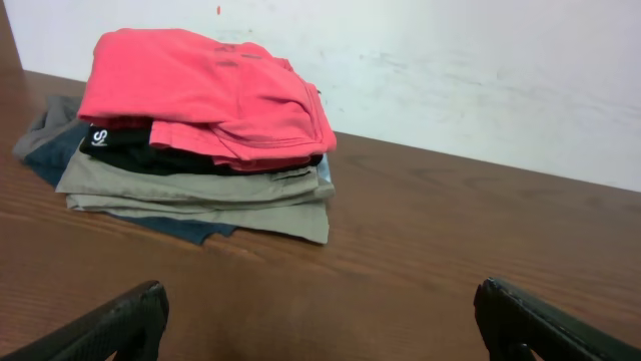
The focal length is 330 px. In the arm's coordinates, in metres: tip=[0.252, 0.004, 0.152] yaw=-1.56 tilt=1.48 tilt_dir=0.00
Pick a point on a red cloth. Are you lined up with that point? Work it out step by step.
Red cloth: at (223, 95)
Going straight down, the gripper lands: below the picture
Offset right in the picture ≈ -0.088 m
Offset up in the picture ≈ 0.233 m
Picture right, in the arm's axes = (cos(yaw), sin(yaw)) = (cos(-1.56), sin(-1.56)) = (0.011, -1.000)
Picture up, in the arm's axes = (-sin(yaw), cos(yaw)) = (1.000, 0.011)
Move = offset right × picture right + offset up × picture up = -0.088 × (0.011, -1.000) + 0.233 × (1.000, 0.011) = (0.232, 0.091) m
Target = tip + move = (0.252, 0.004) + (0.232, 0.091) = (0.484, 0.095) m
Length of the move = √(0.232² + 0.091²) = 0.249 m
Lined up (within 0.02 m)? 0.249 ≥ 0.02, so no
